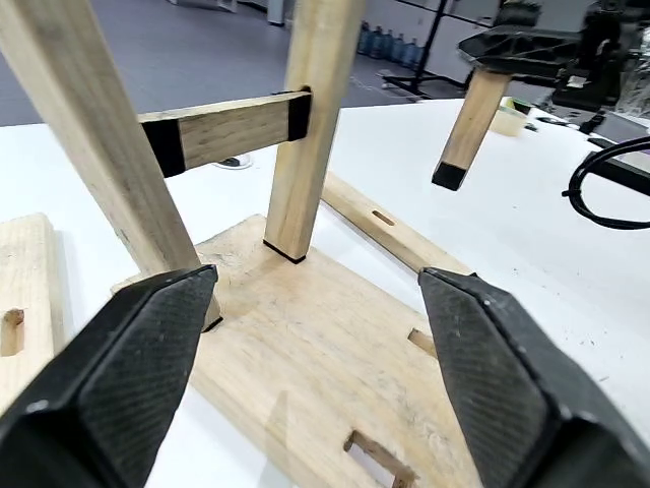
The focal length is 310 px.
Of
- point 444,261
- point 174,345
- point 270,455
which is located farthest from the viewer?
point 444,261

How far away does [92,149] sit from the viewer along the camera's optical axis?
4.04 inches

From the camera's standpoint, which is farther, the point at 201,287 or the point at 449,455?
the point at 449,455

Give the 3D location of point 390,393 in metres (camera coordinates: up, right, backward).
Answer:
(-0.081, 0.039, -0.187)

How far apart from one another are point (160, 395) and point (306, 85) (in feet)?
0.60

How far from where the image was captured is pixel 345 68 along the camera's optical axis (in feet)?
0.60

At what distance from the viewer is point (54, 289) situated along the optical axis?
198 mm

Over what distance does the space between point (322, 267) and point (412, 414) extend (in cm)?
12.6

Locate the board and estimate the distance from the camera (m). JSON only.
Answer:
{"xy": [335, 356], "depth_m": 0.196}

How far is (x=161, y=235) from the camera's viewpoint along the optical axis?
137 millimetres

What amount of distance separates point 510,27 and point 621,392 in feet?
1.01

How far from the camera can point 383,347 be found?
211mm

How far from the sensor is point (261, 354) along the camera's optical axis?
18.5cm

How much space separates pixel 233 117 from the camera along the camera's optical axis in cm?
15.0

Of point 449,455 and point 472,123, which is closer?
point 449,455

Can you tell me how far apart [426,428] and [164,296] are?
6.52 inches

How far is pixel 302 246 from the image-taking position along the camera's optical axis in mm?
246

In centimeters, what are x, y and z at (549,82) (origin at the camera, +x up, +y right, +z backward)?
(12.2, 15.4, -21.1)
